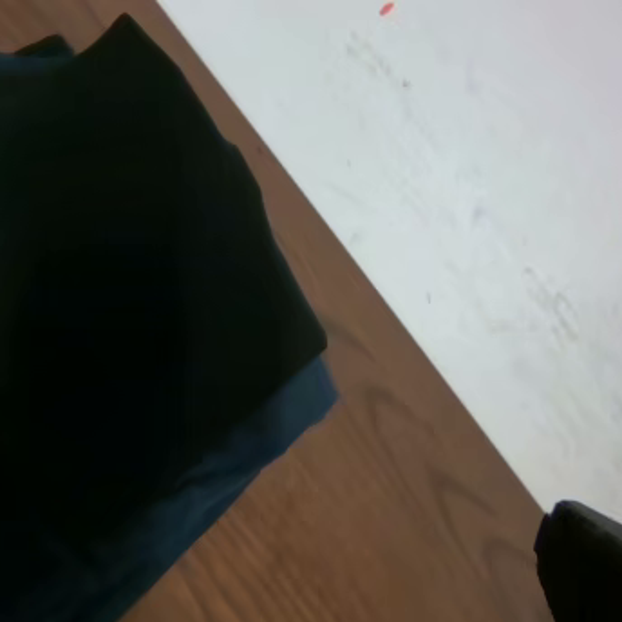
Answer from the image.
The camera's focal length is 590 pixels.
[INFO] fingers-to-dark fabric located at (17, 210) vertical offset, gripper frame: Up by 0.8 cm
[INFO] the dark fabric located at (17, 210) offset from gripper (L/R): Left by 10.3 cm
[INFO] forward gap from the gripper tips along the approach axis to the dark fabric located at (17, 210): 17.0 cm
